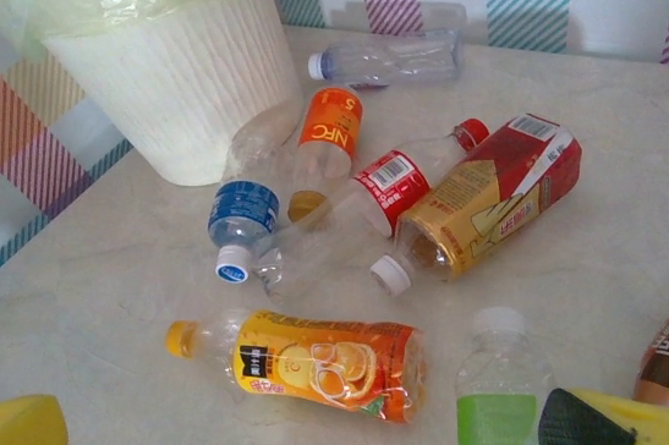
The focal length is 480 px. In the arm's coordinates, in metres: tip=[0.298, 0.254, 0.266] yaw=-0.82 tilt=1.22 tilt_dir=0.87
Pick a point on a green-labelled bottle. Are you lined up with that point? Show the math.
Green-labelled bottle: at (502, 424)
Going straight down, the gripper lands: below the image
Offset right in the image ≈ 0.051 m
Offset up in the image ≈ 0.062 m
Image right, in the arm's axes = (cos(yaw), sin(yaw)) = (cos(-0.82), sin(-0.82)) = (0.682, -0.731)
Image up, in the arm's axes = (-sin(yaw), cos(yaw)) = (0.731, 0.682)
Move = offset right × image right + offset up × image up = 0.051 × (0.682, -0.731) + 0.062 × (0.731, 0.682) = (0.080, 0.005) m
Target = tip + move = (0.298, 0.254) + (0.080, 0.005) = (0.378, 0.259) m
Distance to move = √(0.080² + 0.005²) = 0.080 m
Lined up (within 0.02 m)? 0.080 ≥ 0.02, so no
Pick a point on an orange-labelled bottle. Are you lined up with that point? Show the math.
Orange-labelled bottle: at (319, 363)
Going straight down, the gripper lands: below the image
Offset right in the image ≈ -0.049 m
Offset up in the image ≈ 0.116 m
Image right, in the arm's axes = (cos(yaw), sin(yaw)) = (cos(-0.82), sin(-0.82)) = (0.682, -0.731)
Image up, in the arm's axes = (-sin(yaw), cos(yaw)) = (0.731, 0.682)
Move = offset right × image right + offset up × image up = -0.049 × (0.682, -0.731) + 0.116 × (0.731, 0.682) = (0.051, 0.115) m
Target = tip + move = (0.298, 0.254) + (0.051, 0.115) = (0.349, 0.369) m
Distance to move = √(0.051² + 0.115²) = 0.126 m
Lined up (within 0.02 m)? 0.126 ≥ 0.02, so no
